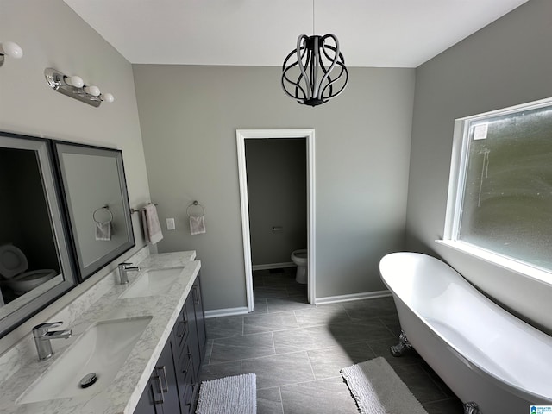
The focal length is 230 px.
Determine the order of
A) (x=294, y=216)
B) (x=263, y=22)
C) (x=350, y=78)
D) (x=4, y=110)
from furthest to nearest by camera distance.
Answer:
(x=294, y=216) > (x=350, y=78) > (x=263, y=22) > (x=4, y=110)

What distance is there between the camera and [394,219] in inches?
114

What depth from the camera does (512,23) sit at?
1.66 m

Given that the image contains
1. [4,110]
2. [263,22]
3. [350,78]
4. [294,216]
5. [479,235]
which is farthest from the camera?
[294,216]

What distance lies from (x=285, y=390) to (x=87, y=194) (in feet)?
6.62

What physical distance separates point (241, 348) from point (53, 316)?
1.59 metres

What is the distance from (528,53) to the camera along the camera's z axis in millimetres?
1581

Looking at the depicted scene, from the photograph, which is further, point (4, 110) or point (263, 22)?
point (263, 22)

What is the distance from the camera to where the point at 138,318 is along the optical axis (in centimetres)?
134

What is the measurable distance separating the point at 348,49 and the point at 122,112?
2.11 metres

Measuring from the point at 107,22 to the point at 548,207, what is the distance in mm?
3324

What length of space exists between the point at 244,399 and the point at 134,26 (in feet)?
9.49

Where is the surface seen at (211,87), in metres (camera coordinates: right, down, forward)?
(-0.65, -1.21, 2.35)

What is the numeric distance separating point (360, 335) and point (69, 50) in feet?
10.8

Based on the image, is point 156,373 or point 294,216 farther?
point 294,216

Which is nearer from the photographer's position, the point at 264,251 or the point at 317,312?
the point at 317,312

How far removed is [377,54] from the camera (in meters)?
2.27

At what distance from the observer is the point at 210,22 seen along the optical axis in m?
1.70

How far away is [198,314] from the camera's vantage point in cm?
207

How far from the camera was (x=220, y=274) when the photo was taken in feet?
8.88

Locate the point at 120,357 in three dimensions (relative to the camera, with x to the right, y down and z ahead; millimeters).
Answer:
(-801, 774, 1198)

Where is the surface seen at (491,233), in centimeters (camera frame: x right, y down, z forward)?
(187, 23, 203)

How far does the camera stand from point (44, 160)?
1.15m
